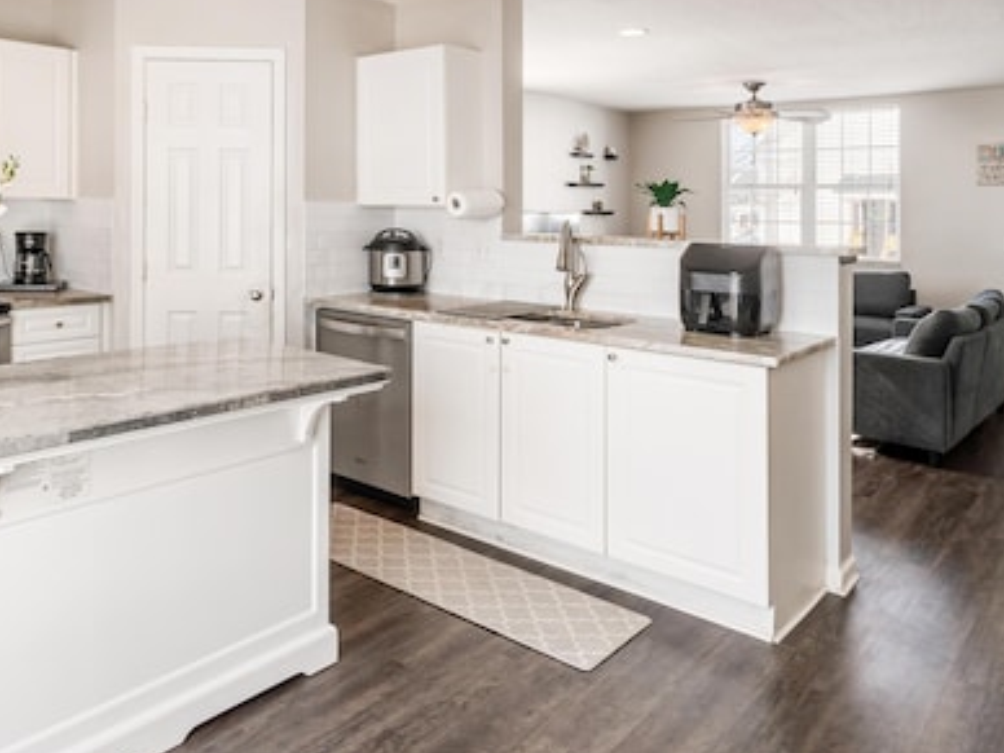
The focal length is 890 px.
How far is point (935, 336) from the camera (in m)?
5.01
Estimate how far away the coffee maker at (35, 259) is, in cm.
443.8
